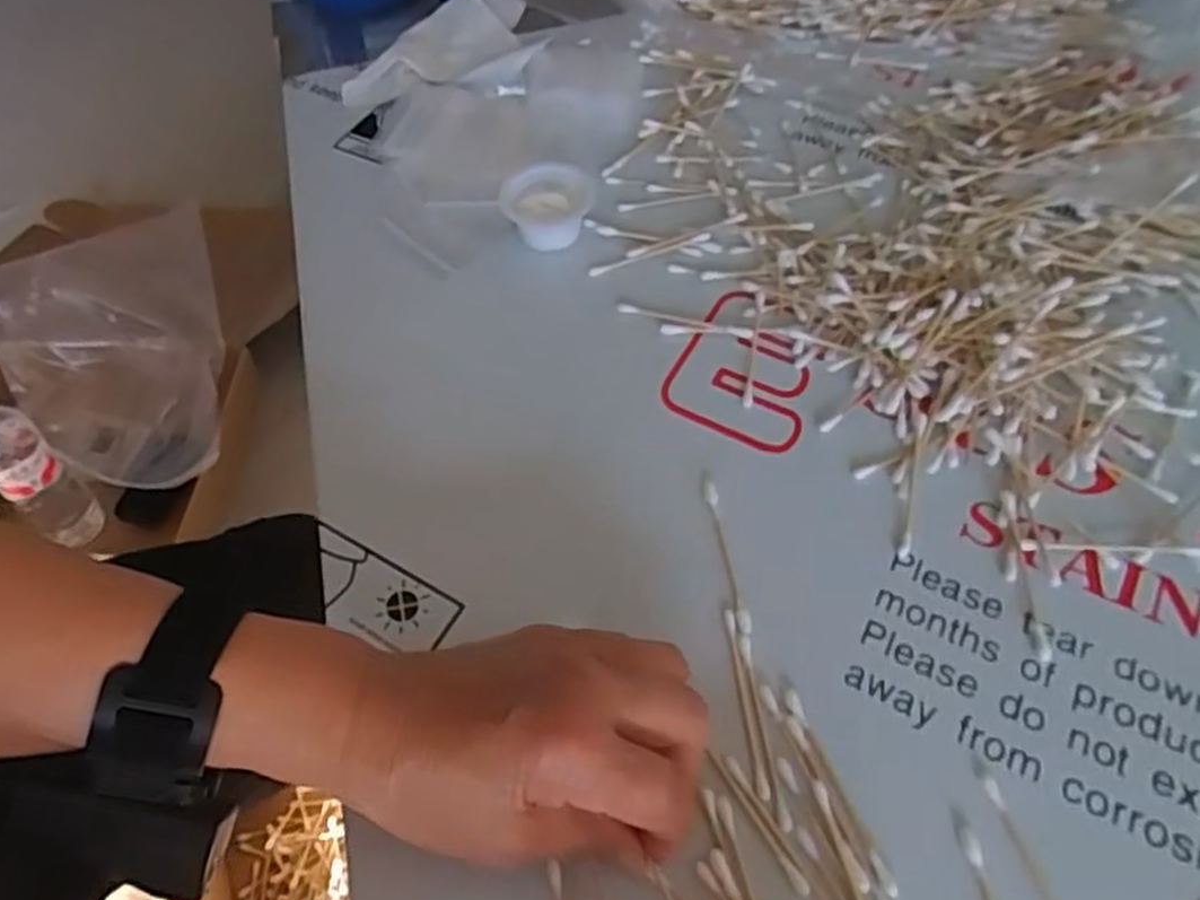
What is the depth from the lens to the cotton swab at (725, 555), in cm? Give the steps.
Opposite edges: (704, 474), (745, 636)
Physical span across the line of sight: about 7.2 cm
Apparent span = sqrt((745 - 704)^2 + (636 - 474)^2) = 167 px
Focal length: about 850 px
Depth = focal length * physical span / apparent span = 850 * 7.2 / 167 = 36.6 cm
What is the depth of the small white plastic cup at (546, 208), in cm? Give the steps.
Opposite edges: (497, 202), (593, 202)
Physical span across the line of sight: about 5.6 cm
Apparent span = 593 - 497 = 96 px
Depth = focal length * physical span / apparent span = 850 * 5.6 / 96 = 49.6 cm
